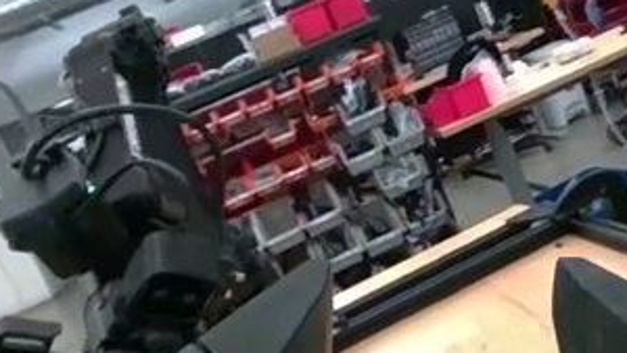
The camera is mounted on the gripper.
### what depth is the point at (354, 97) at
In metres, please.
I'd say 2.293 m.

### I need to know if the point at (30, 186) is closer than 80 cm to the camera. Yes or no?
Yes

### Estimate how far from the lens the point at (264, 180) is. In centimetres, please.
Close to 234.2 cm.

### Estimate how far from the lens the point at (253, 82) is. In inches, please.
It's about 91.2 in away.

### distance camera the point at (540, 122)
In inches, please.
Roughly 158.9 in from the viewpoint.

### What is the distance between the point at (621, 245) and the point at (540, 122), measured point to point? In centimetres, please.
Best guess: 358.9 cm.

